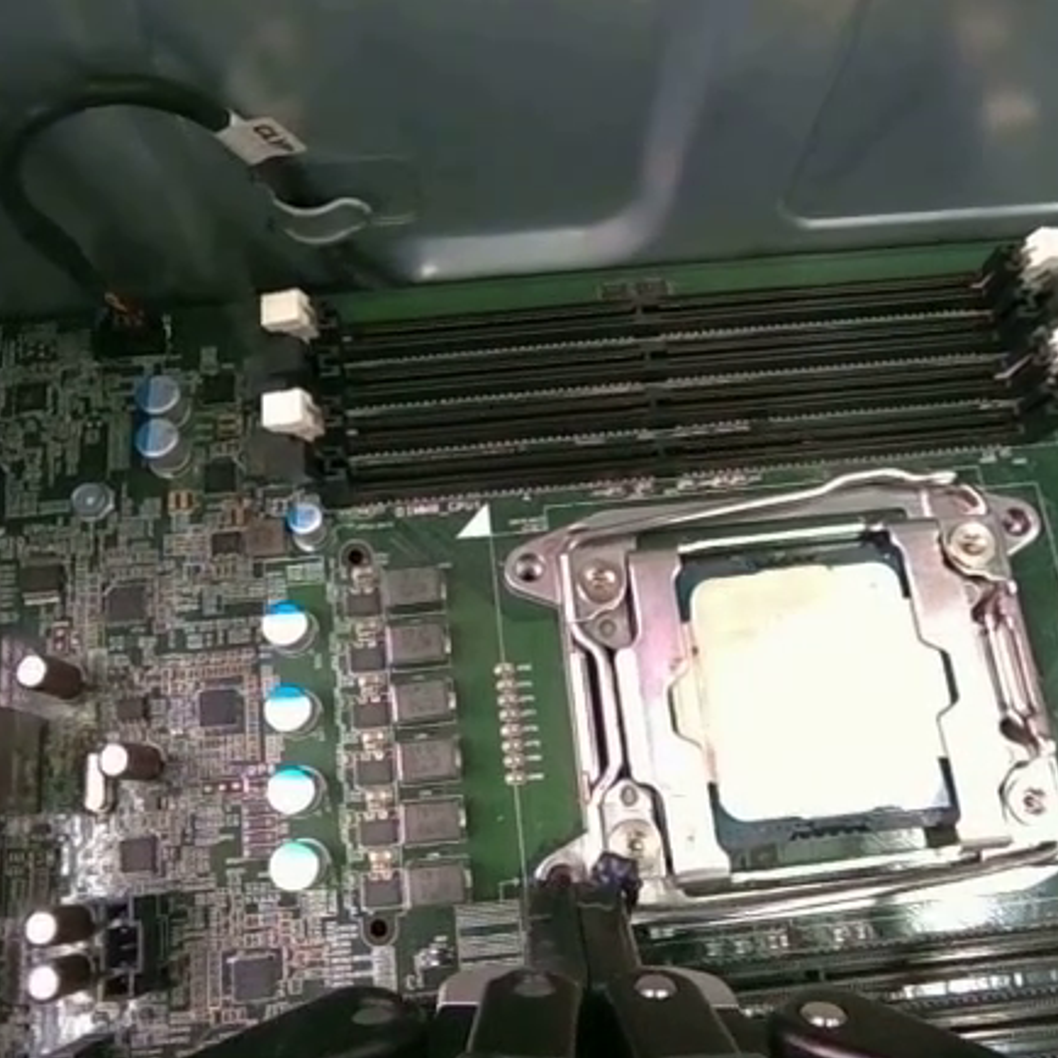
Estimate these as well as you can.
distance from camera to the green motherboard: 17.7 cm
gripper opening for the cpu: 5.0 cm
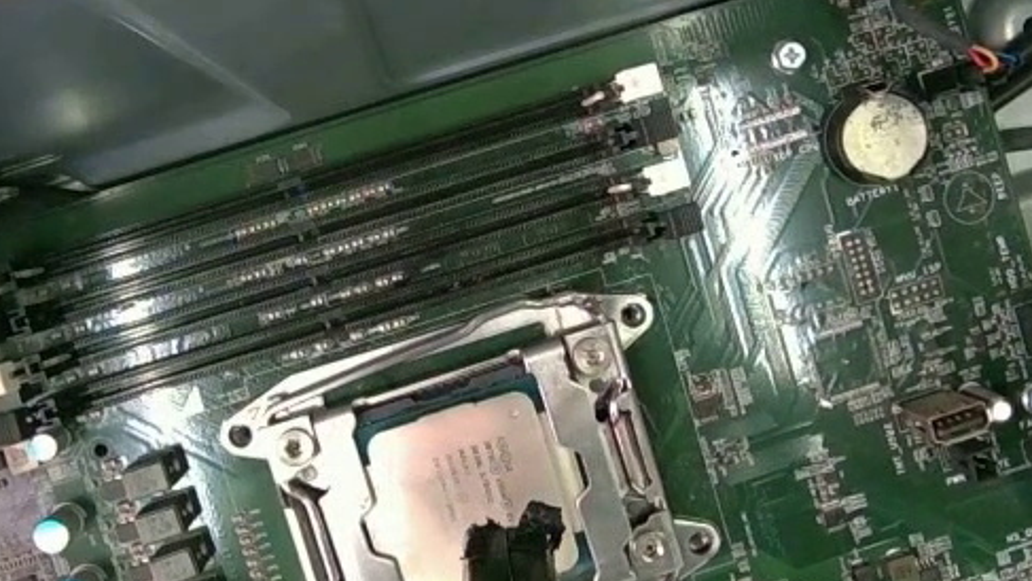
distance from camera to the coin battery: 19.1 cm
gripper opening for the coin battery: 2.3 cm
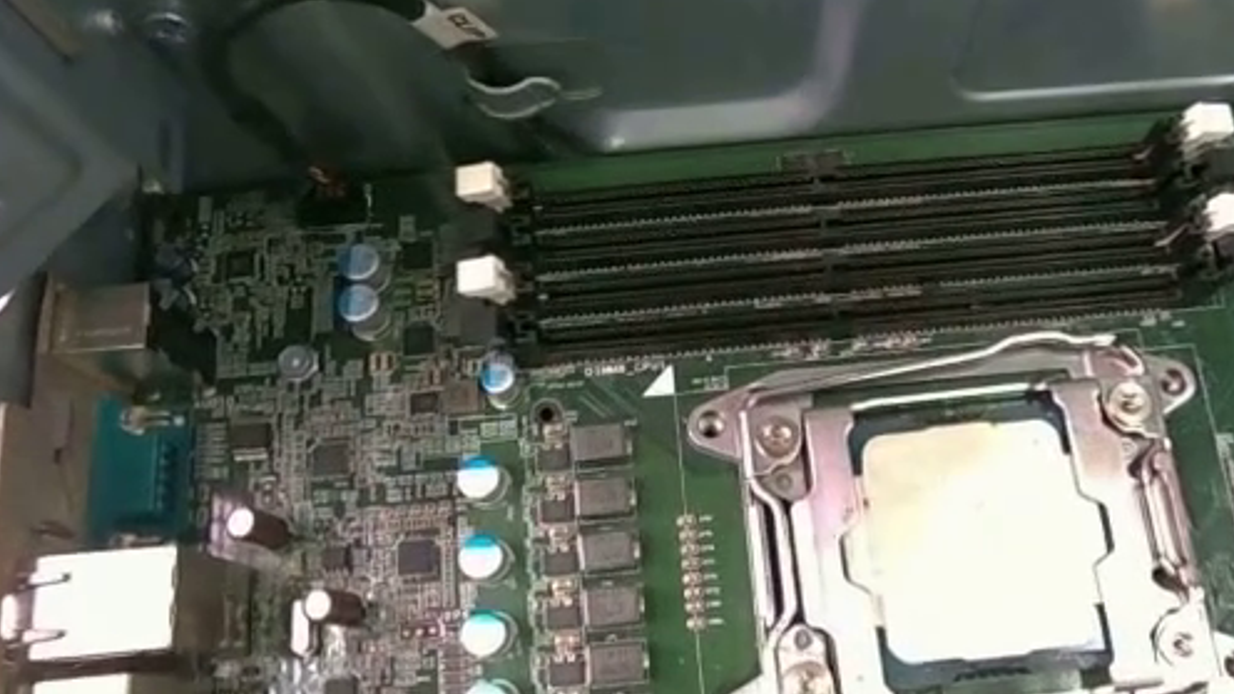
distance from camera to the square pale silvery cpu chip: 18.5 cm
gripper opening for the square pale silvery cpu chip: 5.0 cm
